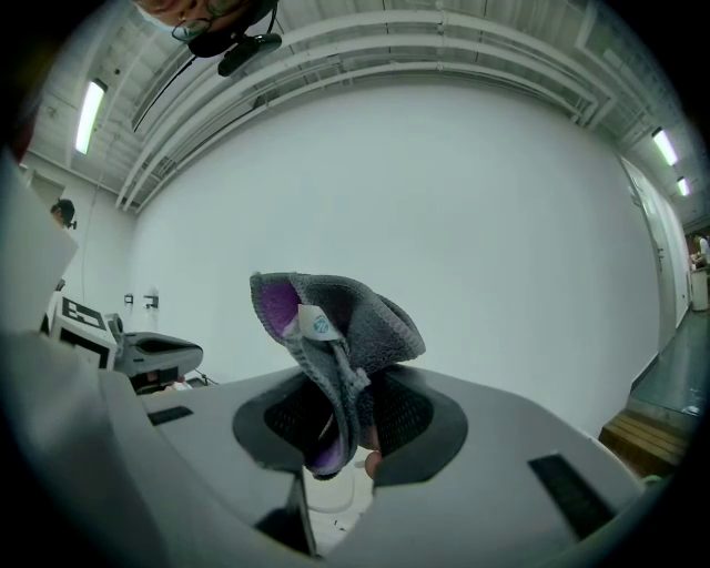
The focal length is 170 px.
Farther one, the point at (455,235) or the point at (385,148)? the point at (385,148)
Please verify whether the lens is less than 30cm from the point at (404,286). no
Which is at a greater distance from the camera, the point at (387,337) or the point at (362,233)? the point at (362,233)
